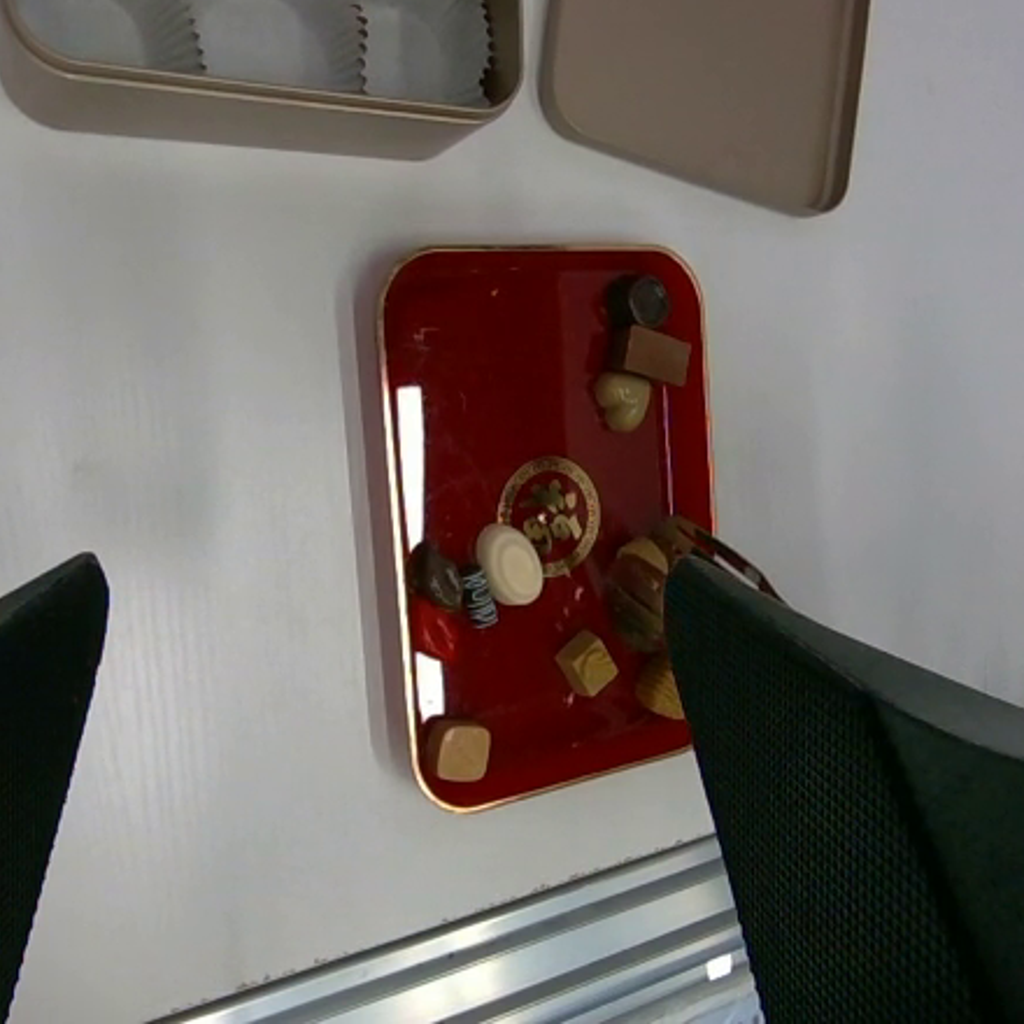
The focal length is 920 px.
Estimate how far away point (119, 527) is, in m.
0.344
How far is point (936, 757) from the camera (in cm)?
7.6
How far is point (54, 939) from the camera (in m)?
0.338
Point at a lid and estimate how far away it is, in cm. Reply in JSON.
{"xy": [710, 24], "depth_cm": 45.1}
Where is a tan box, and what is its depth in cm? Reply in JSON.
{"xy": [68, 94], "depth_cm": 30.0}
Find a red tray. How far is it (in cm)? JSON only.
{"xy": [492, 331], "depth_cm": 40.4}
